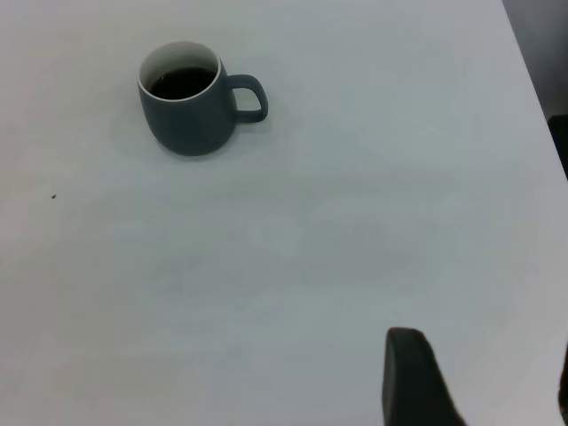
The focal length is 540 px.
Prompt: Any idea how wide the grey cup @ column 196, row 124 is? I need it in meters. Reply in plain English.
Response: For the grey cup @ column 196, row 124, the width is 0.10 m.

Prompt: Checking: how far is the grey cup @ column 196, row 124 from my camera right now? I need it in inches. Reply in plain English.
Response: The camera sees the grey cup @ column 196, row 124 at a depth of 21 in.

